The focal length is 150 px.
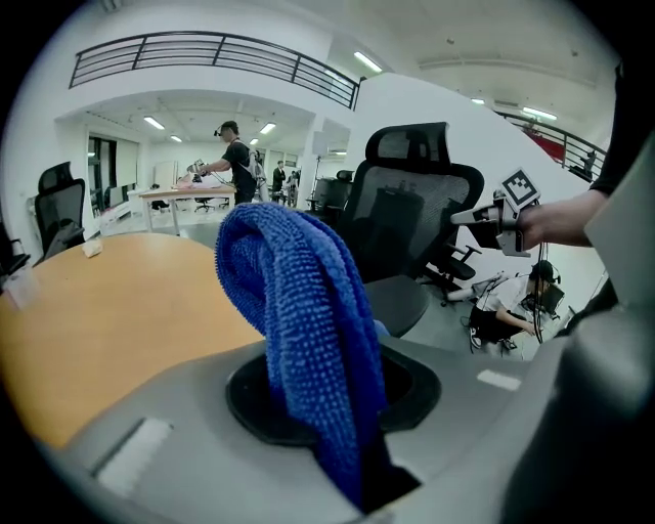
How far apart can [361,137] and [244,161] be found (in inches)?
104.97

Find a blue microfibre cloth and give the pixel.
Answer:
(297, 307)

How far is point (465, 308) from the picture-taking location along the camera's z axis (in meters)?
1.52

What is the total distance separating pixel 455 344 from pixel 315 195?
305.2cm

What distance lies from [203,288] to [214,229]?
2703mm

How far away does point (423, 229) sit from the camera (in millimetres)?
410

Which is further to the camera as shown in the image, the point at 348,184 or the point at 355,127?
the point at 355,127

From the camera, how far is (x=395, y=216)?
1.599ft

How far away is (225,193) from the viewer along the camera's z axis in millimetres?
1298

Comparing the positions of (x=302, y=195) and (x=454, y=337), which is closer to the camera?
(x=454, y=337)

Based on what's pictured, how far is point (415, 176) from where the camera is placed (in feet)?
1.46

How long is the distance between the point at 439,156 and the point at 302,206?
3.20 m

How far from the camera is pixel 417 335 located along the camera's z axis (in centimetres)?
113.9

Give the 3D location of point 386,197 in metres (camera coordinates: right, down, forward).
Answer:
(0.205, -0.224, 0.524)

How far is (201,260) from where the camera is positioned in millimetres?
301

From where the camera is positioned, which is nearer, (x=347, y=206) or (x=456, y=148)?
(x=347, y=206)

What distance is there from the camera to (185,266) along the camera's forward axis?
0.27 meters

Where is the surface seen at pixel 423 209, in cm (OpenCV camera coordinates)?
(28.3, -14.9, 41.7)
